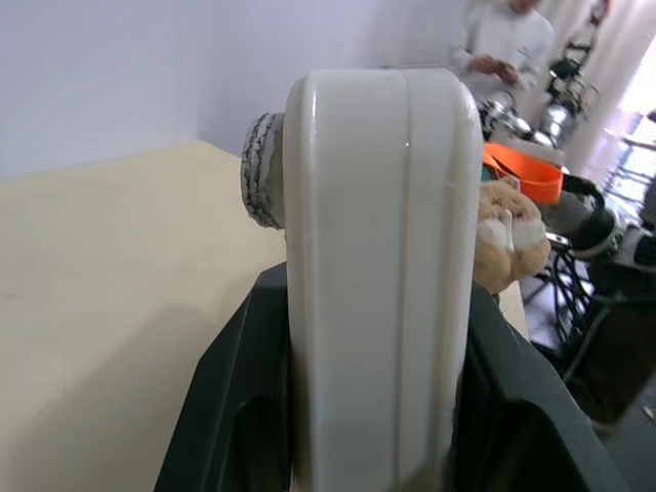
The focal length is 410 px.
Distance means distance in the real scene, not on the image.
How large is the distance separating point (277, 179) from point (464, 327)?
38 millimetres

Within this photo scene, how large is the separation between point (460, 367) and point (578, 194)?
1.181 feet

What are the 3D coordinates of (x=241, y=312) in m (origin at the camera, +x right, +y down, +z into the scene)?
(-0.015, 0.011, 0.068)

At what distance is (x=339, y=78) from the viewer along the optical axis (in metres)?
0.062

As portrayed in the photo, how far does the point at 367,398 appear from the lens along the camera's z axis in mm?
61

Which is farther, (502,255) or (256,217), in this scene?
(502,255)

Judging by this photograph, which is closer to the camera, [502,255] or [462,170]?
[462,170]

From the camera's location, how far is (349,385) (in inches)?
2.38

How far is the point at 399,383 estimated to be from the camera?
0.060 m

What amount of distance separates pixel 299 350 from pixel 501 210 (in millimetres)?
209

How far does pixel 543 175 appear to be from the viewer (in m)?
0.309

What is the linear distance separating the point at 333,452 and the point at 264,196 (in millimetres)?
43

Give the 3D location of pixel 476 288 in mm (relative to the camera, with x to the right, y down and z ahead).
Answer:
(27, 7, 75)

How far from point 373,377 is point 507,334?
0.022m

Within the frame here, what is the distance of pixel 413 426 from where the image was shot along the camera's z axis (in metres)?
0.061

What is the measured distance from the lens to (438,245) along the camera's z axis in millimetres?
59

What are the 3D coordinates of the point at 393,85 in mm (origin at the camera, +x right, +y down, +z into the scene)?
(10, -25, 61)

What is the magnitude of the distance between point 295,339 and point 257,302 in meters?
0.012

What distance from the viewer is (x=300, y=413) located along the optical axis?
6.2cm

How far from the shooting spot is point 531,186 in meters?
0.287

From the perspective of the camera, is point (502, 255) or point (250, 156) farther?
point (502, 255)
